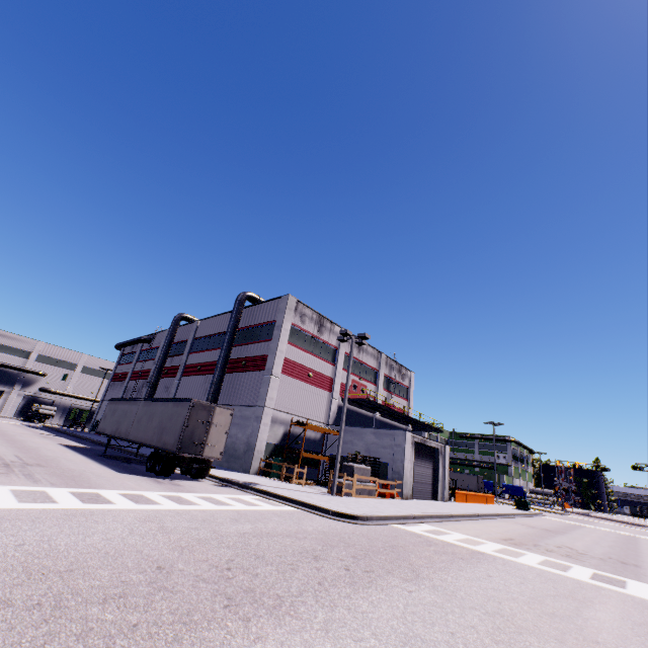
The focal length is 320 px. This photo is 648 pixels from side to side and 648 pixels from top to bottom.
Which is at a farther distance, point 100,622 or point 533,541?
point 533,541

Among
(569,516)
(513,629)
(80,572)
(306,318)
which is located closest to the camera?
(80,572)

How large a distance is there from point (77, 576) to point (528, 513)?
41206 mm

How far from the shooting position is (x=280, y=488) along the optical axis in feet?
58.9

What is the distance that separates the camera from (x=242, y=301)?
104 feet

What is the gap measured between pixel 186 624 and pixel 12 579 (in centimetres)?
253

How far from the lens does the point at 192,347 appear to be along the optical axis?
1507 inches

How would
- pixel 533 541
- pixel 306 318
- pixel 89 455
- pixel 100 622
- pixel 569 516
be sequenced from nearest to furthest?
pixel 100 622
pixel 533 541
pixel 89 455
pixel 306 318
pixel 569 516

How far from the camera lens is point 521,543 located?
14.9 m

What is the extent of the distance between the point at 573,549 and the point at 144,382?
150ft

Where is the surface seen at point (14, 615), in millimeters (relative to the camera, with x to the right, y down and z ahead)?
(-3459, 3255, 3623)

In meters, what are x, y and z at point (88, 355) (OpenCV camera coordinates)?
(-52.45, 7.11, 72.19)

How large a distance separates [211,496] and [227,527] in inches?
197

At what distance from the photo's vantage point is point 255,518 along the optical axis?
10562 millimetres

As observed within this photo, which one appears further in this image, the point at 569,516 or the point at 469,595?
the point at 569,516

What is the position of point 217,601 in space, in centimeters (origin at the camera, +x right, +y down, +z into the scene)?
(-155, 402, 469)

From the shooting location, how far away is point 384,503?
62.7 feet

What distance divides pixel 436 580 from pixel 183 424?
45.0ft

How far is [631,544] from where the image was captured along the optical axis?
891 inches

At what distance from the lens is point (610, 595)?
852cm

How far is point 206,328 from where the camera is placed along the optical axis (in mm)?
37750

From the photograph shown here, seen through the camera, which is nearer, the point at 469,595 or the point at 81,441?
the point at 469,595

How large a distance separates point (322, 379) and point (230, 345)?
922cm
